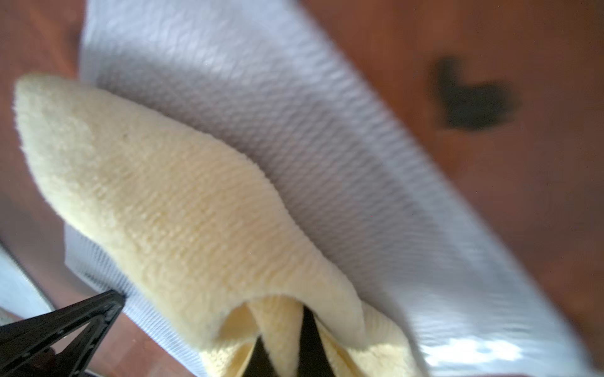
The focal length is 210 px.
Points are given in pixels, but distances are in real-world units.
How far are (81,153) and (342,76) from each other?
7.6 cm

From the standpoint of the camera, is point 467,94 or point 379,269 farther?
point 379,269

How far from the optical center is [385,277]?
7.7cm

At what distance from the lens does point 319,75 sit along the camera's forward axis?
5.4 centimetres

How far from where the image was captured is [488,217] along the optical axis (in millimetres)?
57

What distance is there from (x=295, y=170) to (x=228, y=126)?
25mm

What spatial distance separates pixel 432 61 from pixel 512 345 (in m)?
0.092

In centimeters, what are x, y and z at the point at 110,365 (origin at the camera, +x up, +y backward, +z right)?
(-24.5, -30.8, -26.9)

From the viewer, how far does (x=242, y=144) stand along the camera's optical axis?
69 mm

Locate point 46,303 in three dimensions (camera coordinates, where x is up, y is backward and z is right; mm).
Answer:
(-132, -253, -297)

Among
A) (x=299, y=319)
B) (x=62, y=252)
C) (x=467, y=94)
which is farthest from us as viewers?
(x=62, y=252)

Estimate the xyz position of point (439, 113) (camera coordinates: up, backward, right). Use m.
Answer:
(0.016, -0.050, 0.034)

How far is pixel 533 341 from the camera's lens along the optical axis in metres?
0.069

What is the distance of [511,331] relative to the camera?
70mm

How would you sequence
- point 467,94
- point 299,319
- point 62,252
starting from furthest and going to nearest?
point 62,252, point 299,319, point 467,94

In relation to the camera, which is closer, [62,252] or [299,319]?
[299,319]

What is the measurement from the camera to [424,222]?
6.3 cm

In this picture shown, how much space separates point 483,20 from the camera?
4.1 cm

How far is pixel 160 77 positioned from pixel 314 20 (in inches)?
1.99

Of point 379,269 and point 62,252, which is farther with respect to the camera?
point 62,252

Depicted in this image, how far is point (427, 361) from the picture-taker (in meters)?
0.090

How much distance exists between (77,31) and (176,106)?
0.041 metres

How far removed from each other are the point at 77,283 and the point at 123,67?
0.706ft
